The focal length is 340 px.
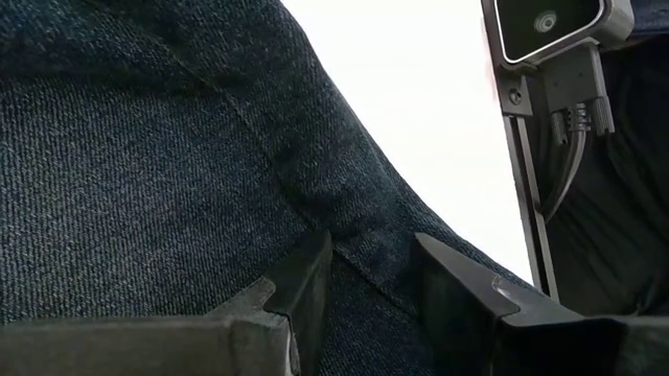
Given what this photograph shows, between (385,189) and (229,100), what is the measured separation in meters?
0.054

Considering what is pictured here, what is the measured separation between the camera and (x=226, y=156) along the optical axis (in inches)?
3.78

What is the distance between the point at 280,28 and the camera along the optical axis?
3.58 inches

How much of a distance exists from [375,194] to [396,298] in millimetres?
33

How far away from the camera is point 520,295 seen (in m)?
0.065

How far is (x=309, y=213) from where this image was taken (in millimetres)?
102

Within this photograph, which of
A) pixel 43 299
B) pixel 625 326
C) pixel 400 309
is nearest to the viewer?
pixel 625 326

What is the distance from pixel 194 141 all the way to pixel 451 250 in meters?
0.076

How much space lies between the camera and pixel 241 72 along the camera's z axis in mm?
93

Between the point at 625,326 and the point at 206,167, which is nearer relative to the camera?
the point at 625,326

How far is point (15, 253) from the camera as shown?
0.245 feet

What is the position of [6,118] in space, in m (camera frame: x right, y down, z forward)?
(-0.076, -0.017, 0.078)

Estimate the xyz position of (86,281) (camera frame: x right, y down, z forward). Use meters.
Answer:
(-0.059, 0.021, 0.079)

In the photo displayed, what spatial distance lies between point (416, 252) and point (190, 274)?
63mm

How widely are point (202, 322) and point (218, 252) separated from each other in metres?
0.059

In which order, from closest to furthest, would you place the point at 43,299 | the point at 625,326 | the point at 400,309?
the point at 625,326 < the point at 43,299 < the point at 400,309

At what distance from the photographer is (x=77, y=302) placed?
0.078m

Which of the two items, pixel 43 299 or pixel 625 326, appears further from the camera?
pixel 43 299

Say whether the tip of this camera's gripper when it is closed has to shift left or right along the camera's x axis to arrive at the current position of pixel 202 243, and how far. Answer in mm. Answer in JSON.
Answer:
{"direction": "left", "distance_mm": 46}

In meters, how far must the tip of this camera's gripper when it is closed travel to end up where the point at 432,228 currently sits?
0.022

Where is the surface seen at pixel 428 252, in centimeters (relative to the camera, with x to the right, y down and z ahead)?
(2.4, 1.6, 8.9)

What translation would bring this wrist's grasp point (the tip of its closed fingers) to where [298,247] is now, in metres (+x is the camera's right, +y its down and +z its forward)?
(-0.022, -0.002, -0.008)

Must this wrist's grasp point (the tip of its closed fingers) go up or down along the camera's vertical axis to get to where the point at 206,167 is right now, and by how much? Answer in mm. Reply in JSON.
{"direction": "up", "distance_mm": 26}

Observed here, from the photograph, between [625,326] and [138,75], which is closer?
[625,326]

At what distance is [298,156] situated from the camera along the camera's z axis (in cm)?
9.9

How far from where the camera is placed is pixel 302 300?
69mm

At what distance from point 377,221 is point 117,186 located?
72 mm
